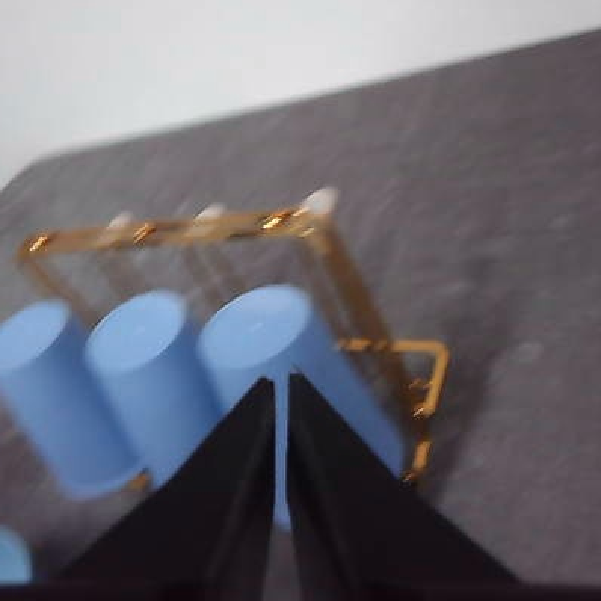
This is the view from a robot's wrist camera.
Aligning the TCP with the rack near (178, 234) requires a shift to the left.
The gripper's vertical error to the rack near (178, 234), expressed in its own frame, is 5.9 centimetres down.
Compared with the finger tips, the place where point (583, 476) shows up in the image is lower.
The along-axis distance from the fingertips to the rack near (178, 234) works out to 23.5 centimetres.
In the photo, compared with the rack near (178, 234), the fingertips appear lower.
